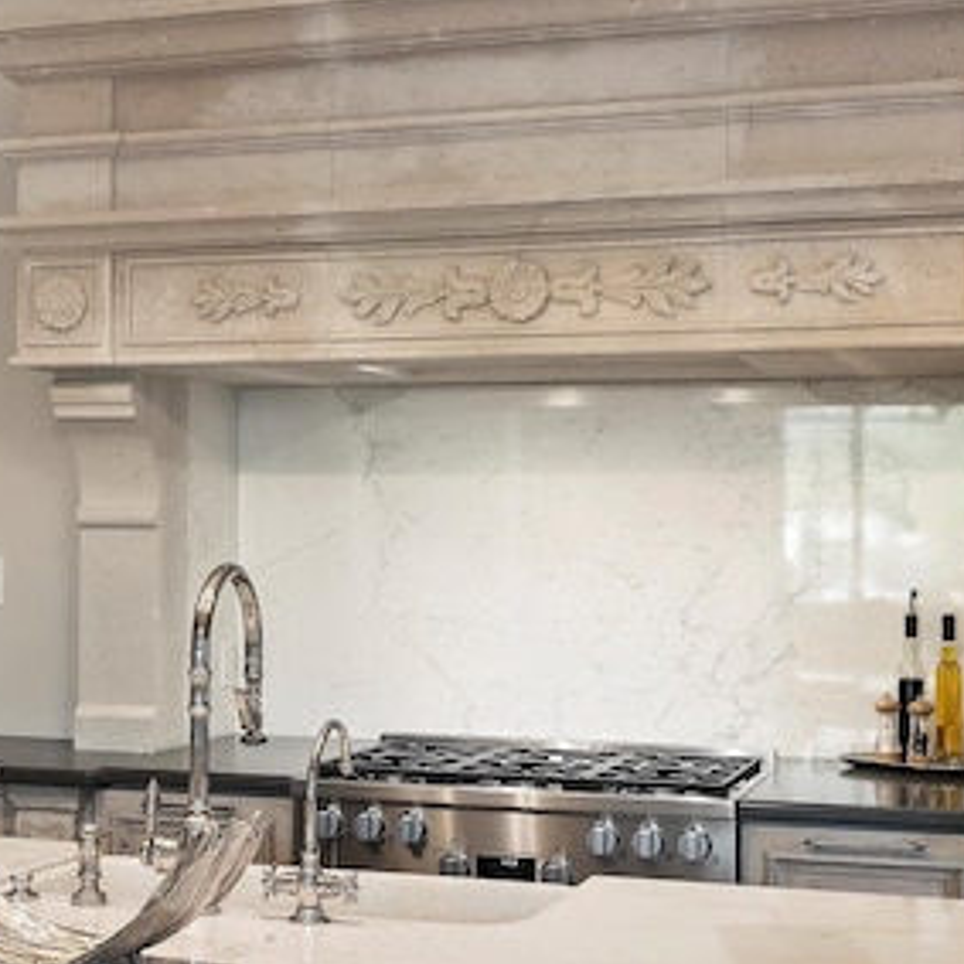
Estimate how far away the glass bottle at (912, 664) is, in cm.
414.8
